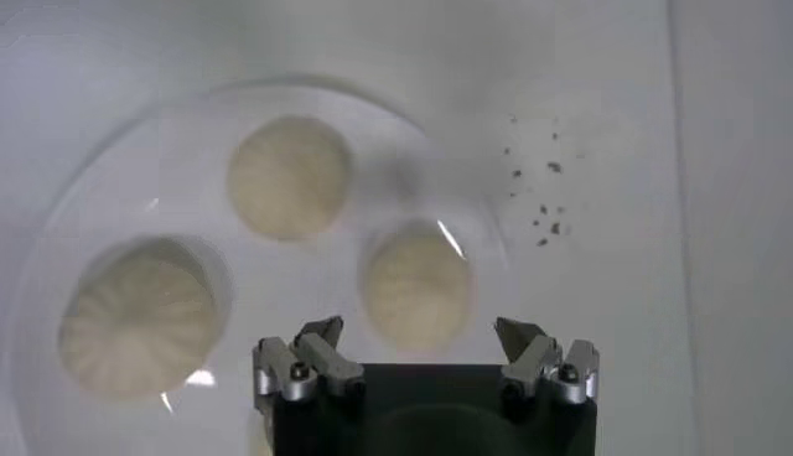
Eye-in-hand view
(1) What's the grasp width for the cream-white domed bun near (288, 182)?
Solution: Around 8.2 centimetres.
